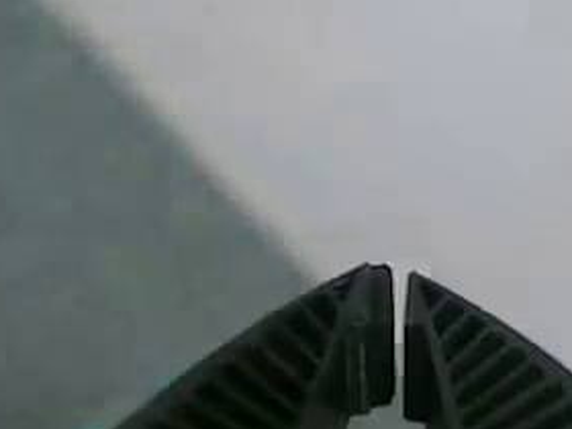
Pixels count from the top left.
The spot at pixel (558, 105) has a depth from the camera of 53.8 cm.
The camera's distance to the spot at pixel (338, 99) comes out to 57.7 cm.
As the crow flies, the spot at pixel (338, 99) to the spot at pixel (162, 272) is 14.7 cm.
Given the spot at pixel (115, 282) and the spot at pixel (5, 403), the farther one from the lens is the spot at pixel (115, 282).
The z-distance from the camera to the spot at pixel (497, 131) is 56.0 cm.
